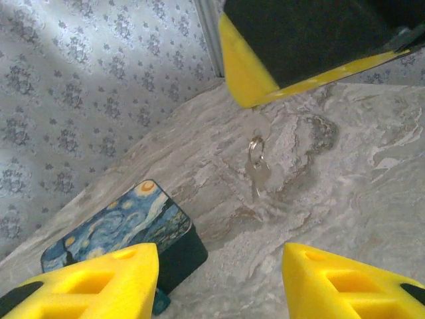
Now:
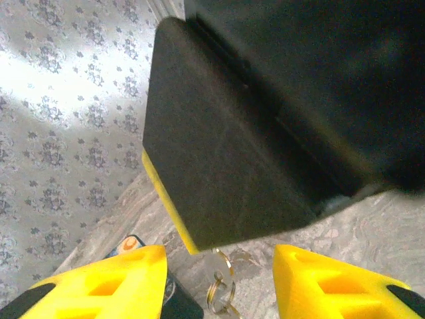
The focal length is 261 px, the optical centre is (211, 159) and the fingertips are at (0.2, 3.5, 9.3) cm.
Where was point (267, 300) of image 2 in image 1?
[267, 249]
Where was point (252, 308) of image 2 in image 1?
[253, 254]
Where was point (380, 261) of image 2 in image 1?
[370, 228]
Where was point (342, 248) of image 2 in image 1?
[338, 214]
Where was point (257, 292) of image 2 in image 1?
[259, 242]
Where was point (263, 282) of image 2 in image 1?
[265, 235]
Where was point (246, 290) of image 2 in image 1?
[248, 240]
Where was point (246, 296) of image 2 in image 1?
[248, 244]
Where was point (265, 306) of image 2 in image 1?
[265, 253]
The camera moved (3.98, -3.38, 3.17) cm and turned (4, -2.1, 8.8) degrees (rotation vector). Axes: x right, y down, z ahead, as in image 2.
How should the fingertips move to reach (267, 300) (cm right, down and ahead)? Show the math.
In image 1: (267, 249)
Lens distortion: small
Without the rotation = (267, 249) rotated by (-4, 2.1, -8.8) degrees = (294, 260)
Shift in y = 260 - 300 = -40 px
Pixels from centre = 260 - 159 = 101 px
Depth = (focal length × move down - pixels from centre × move ahead) / shift = (261 × (-3.38) - 101 × 3.17) / (-40) = (-882.18 - 320.17) / (-40) = -1202.35 / (-40) = 30.1 cm
Right of the camera ≈ 6.5 cm
Down from the camera ≈ 16.5 cm
Offset = (right, down, depth) - fingertips = (6.5, 16.5, 30.1) - (0.2, 3.5, 9.3) = (6.3, 13.0, 20.8) cm
Between the fingers? no
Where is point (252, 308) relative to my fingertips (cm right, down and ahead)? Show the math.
In image 1: (253, 254)
Lens distortion: small
Without the rotation = (253, 254) rotated by (-4, 2.1, -8.8) degrees = (280, 267)
Shift in y = 267 - 308 = -41 px
Pixels from centre = 267 - 159 = 108 px
Depth = (focal length × move down - pixels from centre × move ahead) / shift = (261 × (-3.38) - 108 × 3.17) / (-41) = (-882.18 - 342.36) / (-41) = -1224.54 / (-41) = 29.9 cm
Right of the camera = (x - centre x) × depth / focal length = (252 - 211) × 29.9 / 261 = 4.7 cm
Down from the camera = (y - centre y) × depth / focal length = (308 - 159) × 29.9 / 261 = 17.1 cm
Offset = (right, down, depth) - fingertips = (4.7, 17.1, 29.9) - (0.2, 3.5, 9.3) = (4.5, 13.6, 20.6) cm
Between the fingers? no
